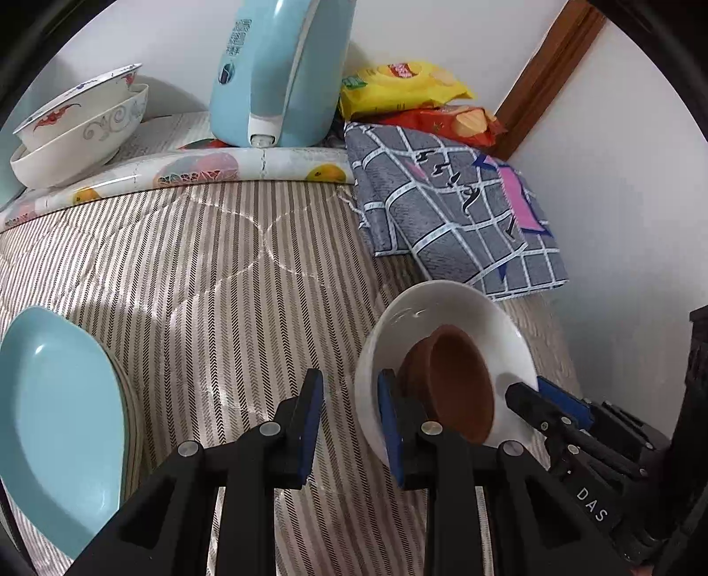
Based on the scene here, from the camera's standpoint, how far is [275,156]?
209mm

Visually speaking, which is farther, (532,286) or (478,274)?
(532,286)

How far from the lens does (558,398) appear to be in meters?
0.134

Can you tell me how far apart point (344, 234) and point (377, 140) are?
8.9 centimetres

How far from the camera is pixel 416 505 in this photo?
0.475ft

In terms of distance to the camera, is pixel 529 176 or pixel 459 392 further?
pixel 529 176

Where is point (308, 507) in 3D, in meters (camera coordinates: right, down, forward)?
(-0.024, 0.117, 0.128)

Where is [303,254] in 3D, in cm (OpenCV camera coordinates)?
(-3.6, -4.2, 20.7)

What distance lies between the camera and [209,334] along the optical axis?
0.158 meters

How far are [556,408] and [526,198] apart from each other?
279mm

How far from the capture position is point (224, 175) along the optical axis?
20.2 cm

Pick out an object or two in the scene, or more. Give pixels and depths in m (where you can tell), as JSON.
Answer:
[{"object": "light blue kettle", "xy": [275, 71]}, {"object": "folded grey checked cloth", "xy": [452, 213]}, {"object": "light blue plate", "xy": [58, 417]}, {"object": "white bowl", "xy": [452, 306], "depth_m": 0.164}, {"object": "brown bowl", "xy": [460, 381], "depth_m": 0.148}]

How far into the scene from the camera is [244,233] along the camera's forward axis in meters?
0.200

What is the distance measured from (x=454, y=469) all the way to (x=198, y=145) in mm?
347

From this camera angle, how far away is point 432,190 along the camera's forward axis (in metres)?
0.211

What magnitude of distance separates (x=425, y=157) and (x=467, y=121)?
0.093 metres

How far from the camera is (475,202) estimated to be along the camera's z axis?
9.78 inches

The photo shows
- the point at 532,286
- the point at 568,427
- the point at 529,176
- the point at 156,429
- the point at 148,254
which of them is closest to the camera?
the point at 568,427
